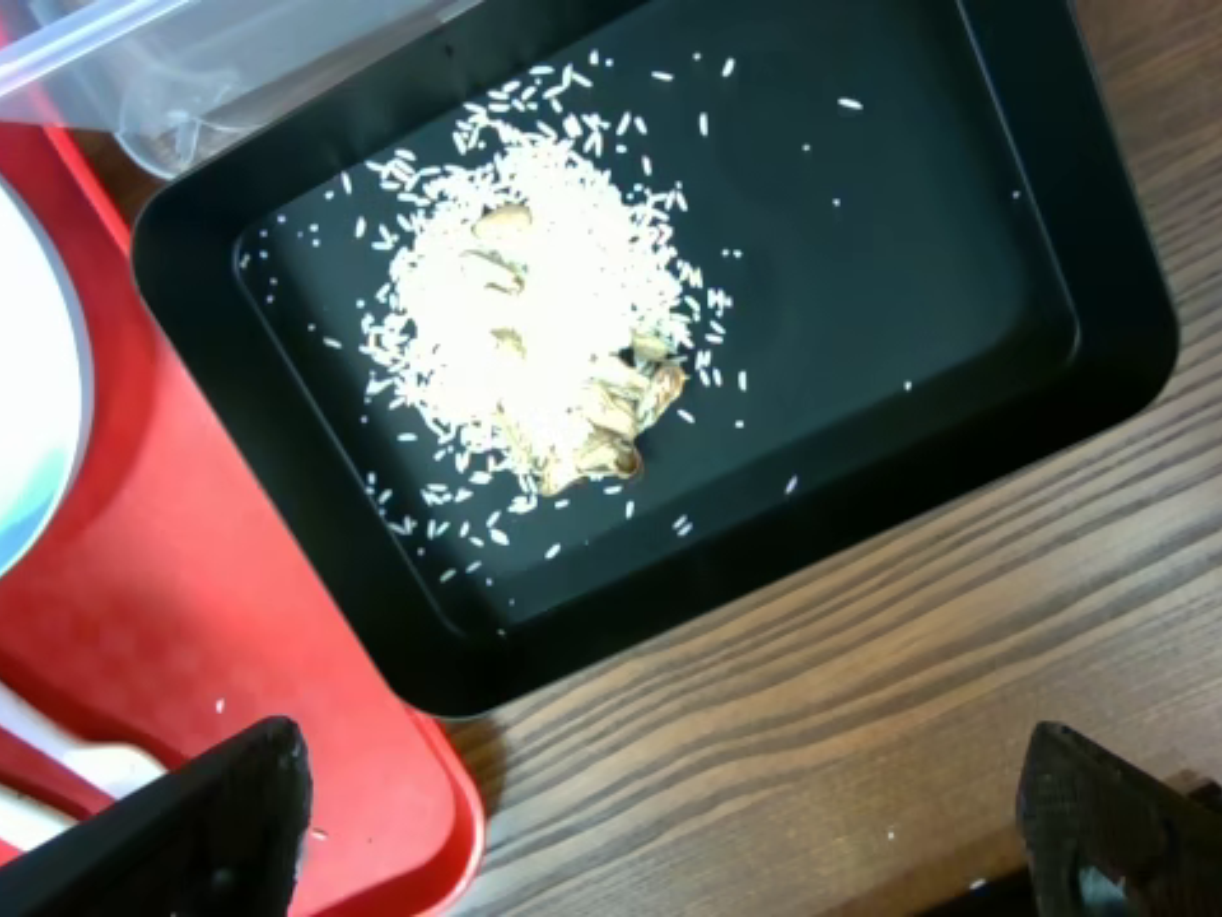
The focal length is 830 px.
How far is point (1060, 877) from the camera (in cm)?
8.5
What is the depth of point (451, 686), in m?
0.28
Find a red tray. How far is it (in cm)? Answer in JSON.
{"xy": [164, 632], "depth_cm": 30.5}
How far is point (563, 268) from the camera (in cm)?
26.7
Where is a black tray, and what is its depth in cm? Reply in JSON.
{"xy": [950, 322], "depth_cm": 27.6}
